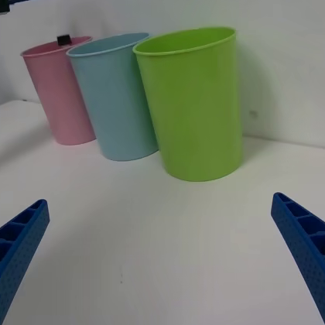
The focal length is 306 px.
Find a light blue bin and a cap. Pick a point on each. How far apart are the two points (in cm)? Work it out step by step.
Light blue bin: at (115, 96), depth ≈ 54.3 cm
Cap: at (63, 37), depth ≈ 68.7 cm
Offset across the image ≈ 20.1 cm
Depth offset = 68.7 - 54.3 = 14.4 cm
Distance = √(offset across the image² + depth offset²) = √(20.1² + 14.4²) = 24.7 cm
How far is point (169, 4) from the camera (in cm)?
58.9
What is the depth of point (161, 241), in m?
0.411
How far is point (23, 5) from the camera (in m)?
0.869
